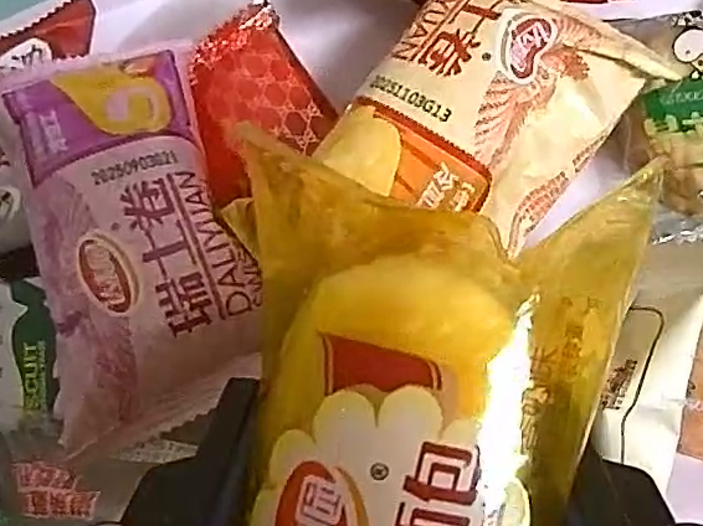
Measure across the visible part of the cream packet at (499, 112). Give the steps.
Real span ~ 4.9 cm
Edge pixels: (397, 41), (582, 170)
Apparent span = sqrt((582 - 397)**2 + (170 - 41)**2) = 226 px
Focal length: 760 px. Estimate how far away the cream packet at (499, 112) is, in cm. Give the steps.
Distance from the camera = focal length * real span / apparent span = 760 * 4.9 / 226 = 16.5 cm
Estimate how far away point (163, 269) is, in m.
0.149
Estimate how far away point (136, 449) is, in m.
0.146
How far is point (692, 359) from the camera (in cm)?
12.2
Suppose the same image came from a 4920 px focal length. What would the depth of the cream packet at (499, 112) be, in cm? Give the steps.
Distance from the camera = focal length * real span / apparent span = 4920 * 4.9 / 226 = 106.7 cm
